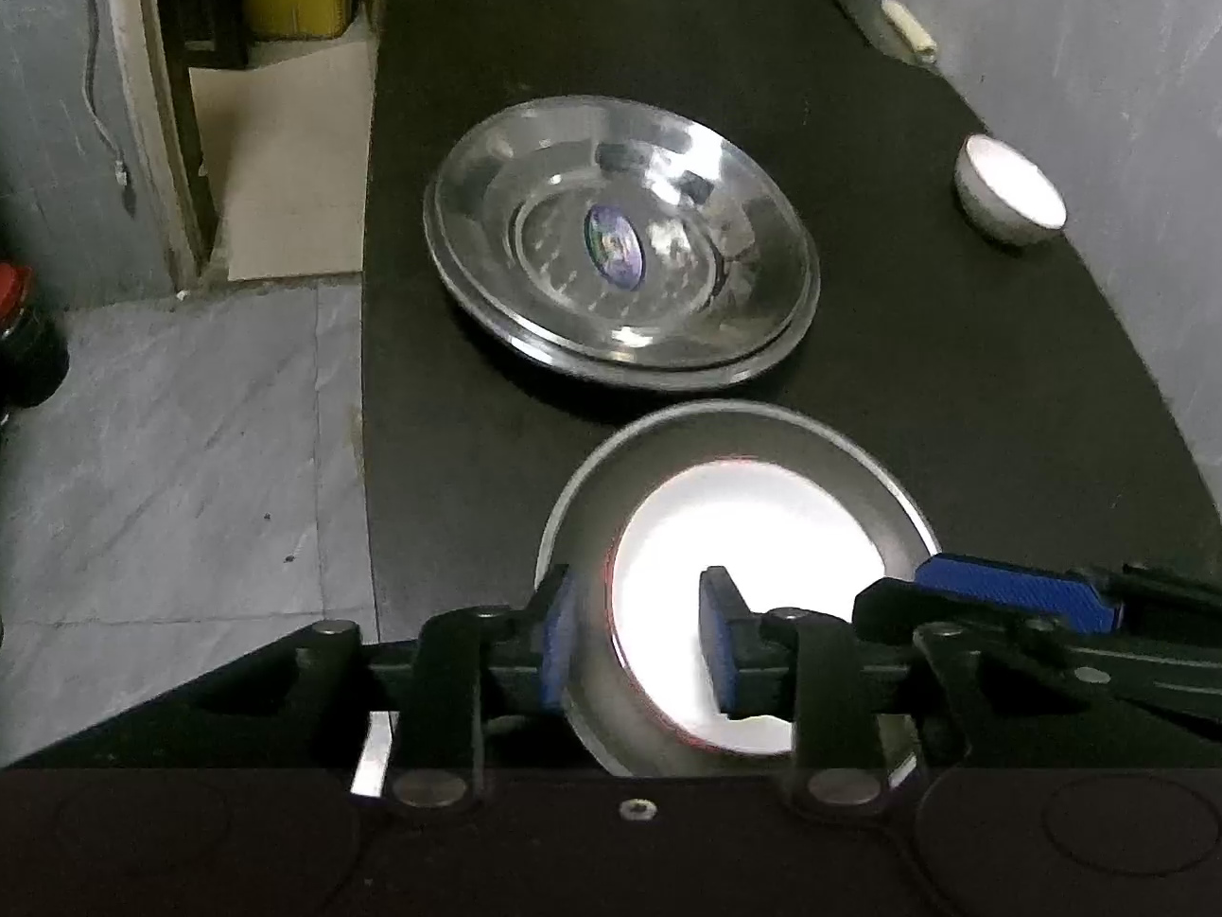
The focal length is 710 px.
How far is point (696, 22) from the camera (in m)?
0.47
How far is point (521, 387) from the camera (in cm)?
25.9
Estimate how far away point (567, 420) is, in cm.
25.6
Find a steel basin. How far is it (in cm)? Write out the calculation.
Pixel: (619, 244)
Endpoints: (426, 190), (817, 296)
Size in pixels = √((817 − 426)² + (296 − 190)²) = 405 px
True size ≈ 16.3 cm
Distance from the camera = focal length × true size ÷ size in pixels = 710 × 16.3 ÷ 405 = 28.6 cm
